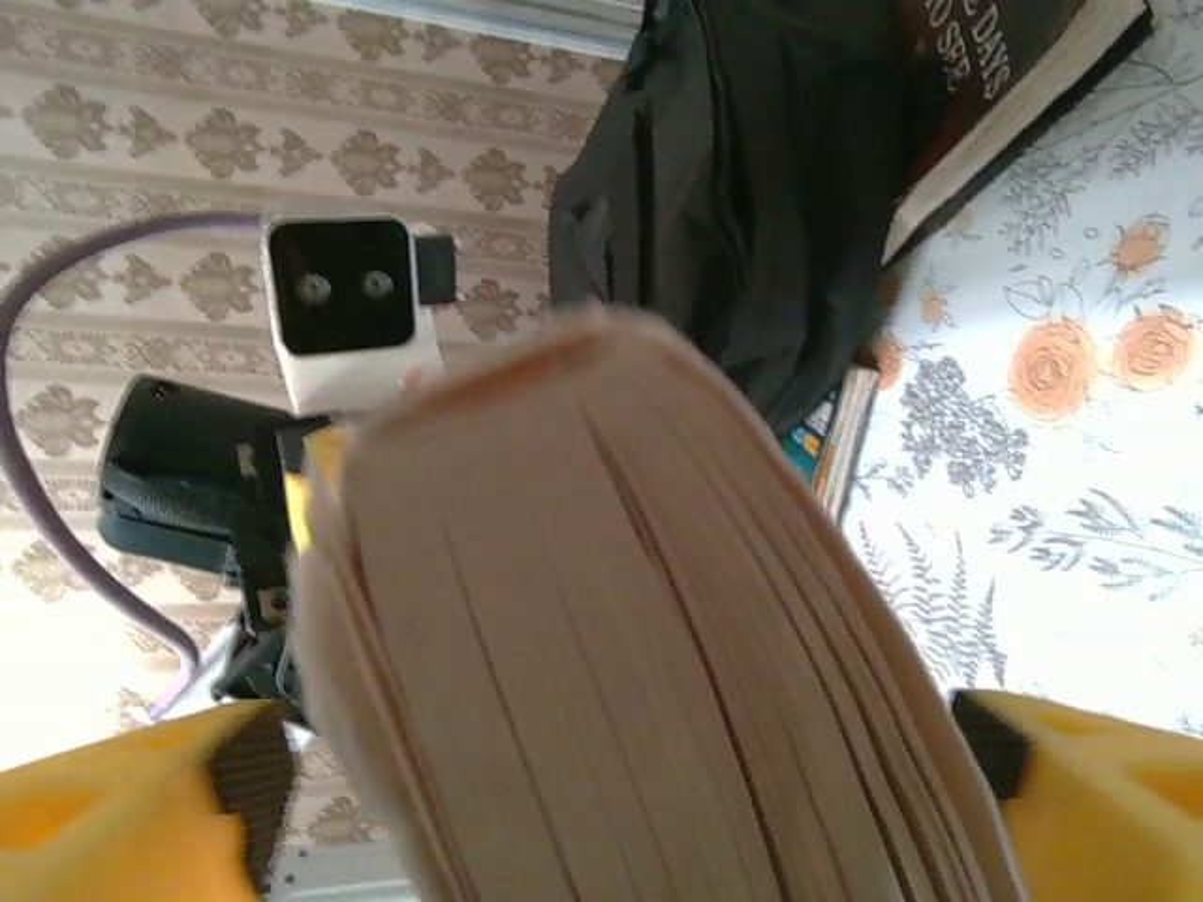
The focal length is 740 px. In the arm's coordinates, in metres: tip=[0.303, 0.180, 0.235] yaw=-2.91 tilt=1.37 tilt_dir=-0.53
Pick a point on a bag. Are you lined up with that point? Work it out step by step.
Bag: pixel (724, 202)
Spot straight below the gripper: right of the image
Gap right in the image ≈ -0.154 m
Gap up in the image ≈ 0.206 m
Image right, in the arm's axes = (cos(yaw), sin(yaw)) = (cos(-2.91), sin(-2.91)) = (-0.973, -0.230)
Image up, in the arm's axes = (-sin(yaw), cos(yaw)) = (0.230, -0.973)
Move = gap right × image right + gap up × image up = -0.154 × (-0.973, -0.230) + 0.206 × (0.230, -0.973) = (0.197, -0.165) m
Target = tip + move = (0.303, 0.180) + (0.197, -0.165) = (0.500, 0.015) m
Distance to move = √(0.197² + (-0.165)²) = 0.257 m
Lined up (within 0.02 m)? 0.257 ≥ 0.02, so no
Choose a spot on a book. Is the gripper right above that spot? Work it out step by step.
Book: pixel (824, 446)
Spot straight below the gripper: right of the image
Gap right in the image ≈ -0.251 m
Gap up in the image ≈ 0.131 m
Image right, in the arm's axes = (cos(yaw), sin(yaw)) = (cos(-2.91), sin(-2.91)) = (-0.973, -0.230)
Image up, in the arm's axes = (-sin(yaw), cos(yaw)) = (0.230, -0.973)
Move = gap right × image right + gap up × image up = -0.251 × (-0.973, -0.230) + 0.131 × (0.230, -0.973) = (0.274, -0.070) m
Target = tip + move = (0.303, 0.180) + (0.274, -0.070) = (0.577, 0.110) m
Distance to move = √(0.274² + (-0.070)²) = 0.283 m
Lined up (within 0.02 m)? 0.283 ≥ 0.02, so no
